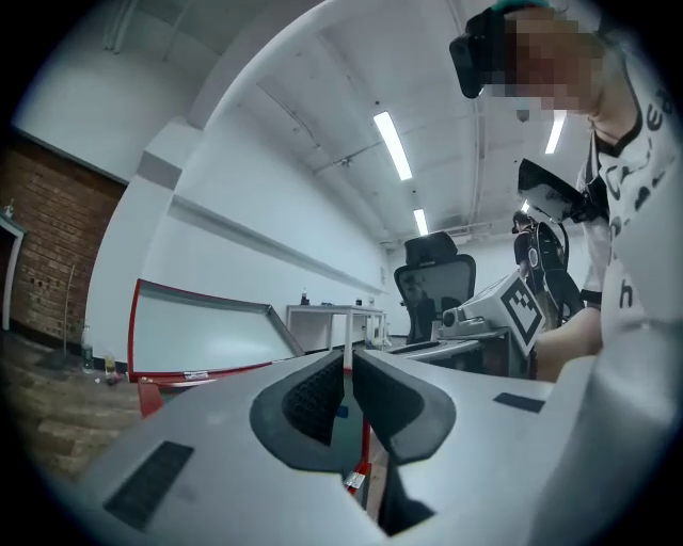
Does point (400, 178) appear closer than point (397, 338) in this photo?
Yes

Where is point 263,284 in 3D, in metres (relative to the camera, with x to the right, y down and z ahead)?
(-0.989, 0.151, 1.813)

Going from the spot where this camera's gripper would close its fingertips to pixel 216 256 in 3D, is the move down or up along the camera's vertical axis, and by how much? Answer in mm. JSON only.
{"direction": "up", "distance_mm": 207}

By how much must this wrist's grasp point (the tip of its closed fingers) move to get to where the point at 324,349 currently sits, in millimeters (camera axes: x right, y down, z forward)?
(-357, 1274, 2475)

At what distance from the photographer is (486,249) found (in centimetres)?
398.6

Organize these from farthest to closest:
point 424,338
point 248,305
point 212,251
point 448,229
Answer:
point 448,229 → point 212,251 → point 424,338 → point 248,305

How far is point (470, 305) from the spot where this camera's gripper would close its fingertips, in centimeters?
14.5

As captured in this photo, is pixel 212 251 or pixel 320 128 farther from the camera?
pixel 320 128

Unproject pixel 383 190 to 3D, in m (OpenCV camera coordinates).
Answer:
(0.848, -1.811, 3.319)

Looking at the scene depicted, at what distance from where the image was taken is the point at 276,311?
1.93 meters

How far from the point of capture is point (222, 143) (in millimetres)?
1256

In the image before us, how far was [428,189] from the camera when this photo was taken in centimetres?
320.8

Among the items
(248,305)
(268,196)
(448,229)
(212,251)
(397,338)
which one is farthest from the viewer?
(397,338)

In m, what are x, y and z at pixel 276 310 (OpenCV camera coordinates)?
(-0.872, 0.501, 1.935)

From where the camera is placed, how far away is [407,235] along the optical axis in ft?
16.17

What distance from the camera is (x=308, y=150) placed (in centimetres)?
223.2

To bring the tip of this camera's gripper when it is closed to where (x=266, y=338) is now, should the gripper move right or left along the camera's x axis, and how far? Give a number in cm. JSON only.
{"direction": "left", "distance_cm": 22.1}

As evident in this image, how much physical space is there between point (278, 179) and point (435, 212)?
3.92 meters

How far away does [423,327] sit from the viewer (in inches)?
38.41

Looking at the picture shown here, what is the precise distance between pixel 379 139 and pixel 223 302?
2.96m

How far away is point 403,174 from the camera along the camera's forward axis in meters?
2.27

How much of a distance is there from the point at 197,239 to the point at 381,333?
2509 mm

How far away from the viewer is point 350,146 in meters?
2.30

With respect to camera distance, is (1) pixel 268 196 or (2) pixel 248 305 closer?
(2) pixel 248 305

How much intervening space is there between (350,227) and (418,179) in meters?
1.83

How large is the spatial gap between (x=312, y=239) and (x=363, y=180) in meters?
1.75

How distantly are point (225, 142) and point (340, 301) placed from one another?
3080mm
